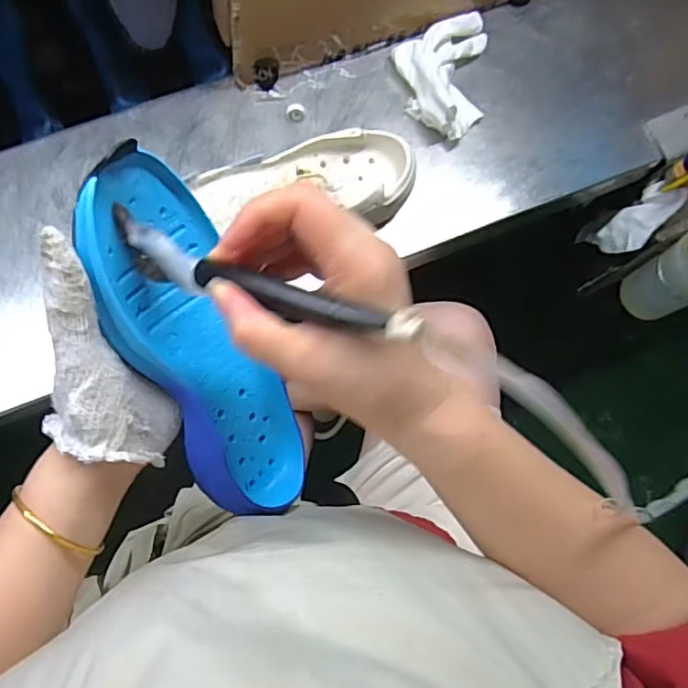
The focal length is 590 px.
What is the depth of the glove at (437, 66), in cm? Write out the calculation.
Edges: (452, 17), (452, 144)
Real size ≈ 12.6 cm
Size in the image = 144 − 17 = 127 px
Depth = focal length × real size / size in the image = 590 × 12.6 / 127 = 58.5 cm
